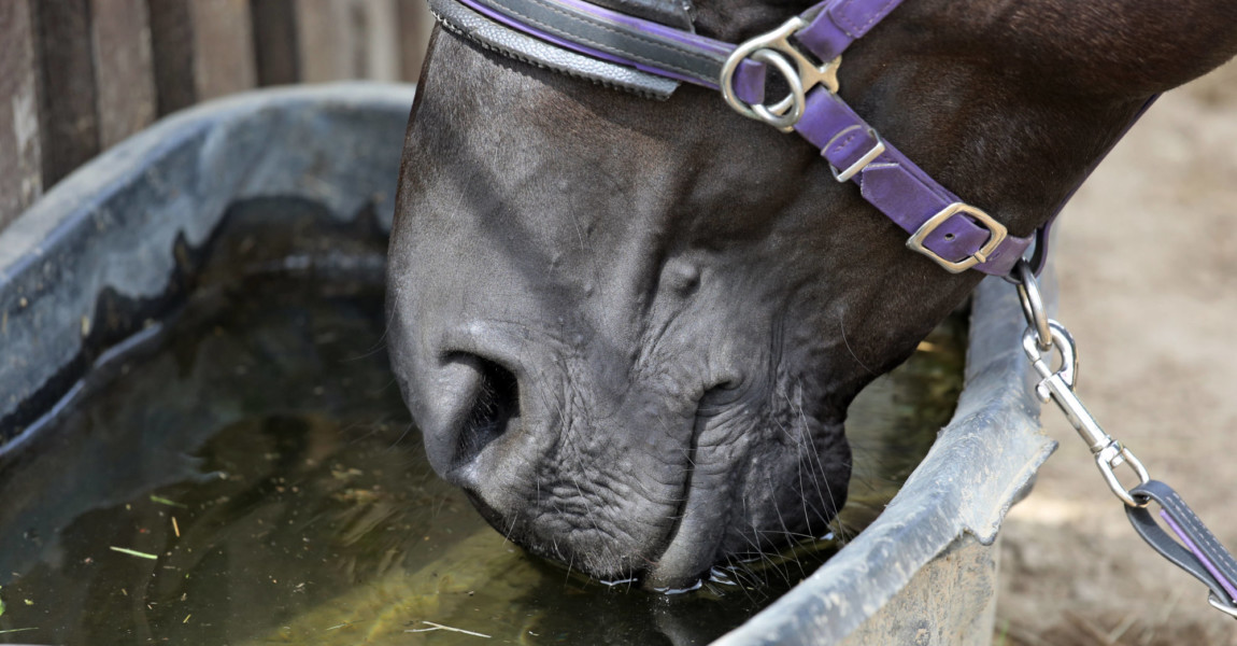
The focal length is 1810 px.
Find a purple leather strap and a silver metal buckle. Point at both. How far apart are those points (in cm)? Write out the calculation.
Purple leather strap: pixel (900, 184), depth ~ 89.2 cm
Silver metal buckle: pixel (783, 62), depth ~ 85.1 cm
Offset in the image plane ~ 8.2 cm
Depth offset = 89.2 - 85.1 = 4.1 cm
Distance = sqrt(offset in the image plane**2 + depth offset**2) = sqrt(8.2**2 + 4.1**2) = 9.2 cm
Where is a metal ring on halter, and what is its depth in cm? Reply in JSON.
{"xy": [1033, 305], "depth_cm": 93.8}
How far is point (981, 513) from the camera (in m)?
0.863
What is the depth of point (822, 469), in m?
0.975
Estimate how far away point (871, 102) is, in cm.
87.9
